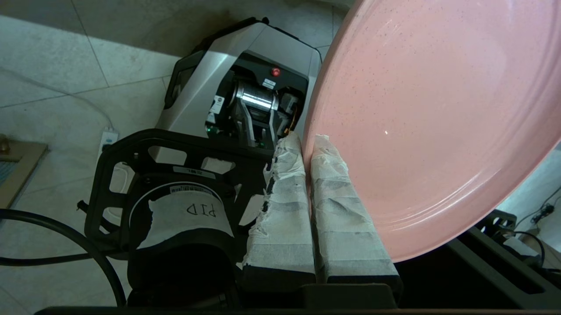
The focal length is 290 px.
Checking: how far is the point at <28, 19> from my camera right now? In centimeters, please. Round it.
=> 85 centimeters, roughly.
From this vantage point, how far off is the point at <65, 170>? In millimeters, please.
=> 1131 millimeters or so.
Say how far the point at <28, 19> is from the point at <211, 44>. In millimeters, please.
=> roughly 555 millimeters
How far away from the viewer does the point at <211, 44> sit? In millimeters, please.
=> It's 856 millimeters away.
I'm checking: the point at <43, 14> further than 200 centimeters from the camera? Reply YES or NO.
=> NO
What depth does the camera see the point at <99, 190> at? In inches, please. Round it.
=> 10 inches or so.
